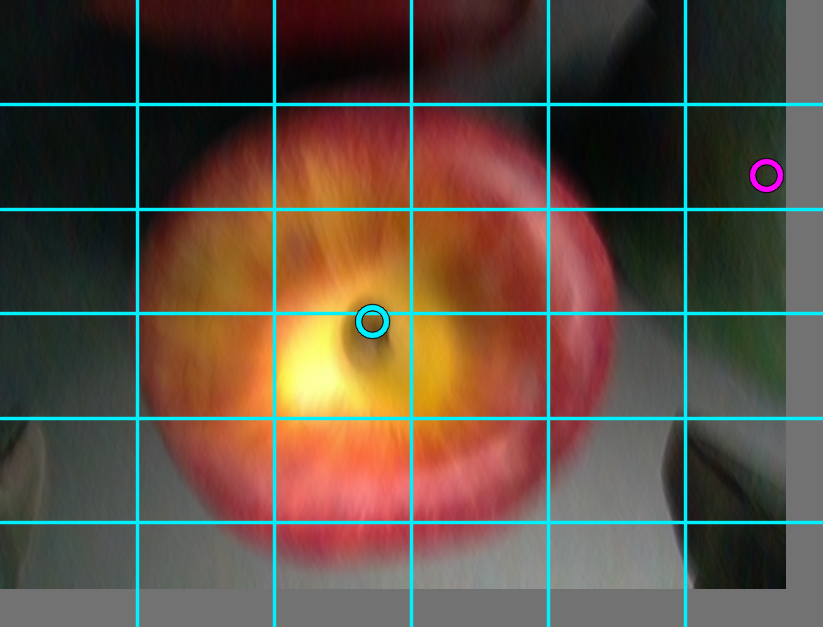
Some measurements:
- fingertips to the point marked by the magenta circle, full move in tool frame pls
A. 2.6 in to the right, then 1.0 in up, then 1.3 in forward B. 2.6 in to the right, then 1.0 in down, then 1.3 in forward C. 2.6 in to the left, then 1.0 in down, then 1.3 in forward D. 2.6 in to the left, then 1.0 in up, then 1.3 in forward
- A.
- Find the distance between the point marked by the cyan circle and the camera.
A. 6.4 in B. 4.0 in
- B.
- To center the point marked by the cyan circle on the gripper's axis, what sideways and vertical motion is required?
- 0.1 in to the right, then 0.6 in up
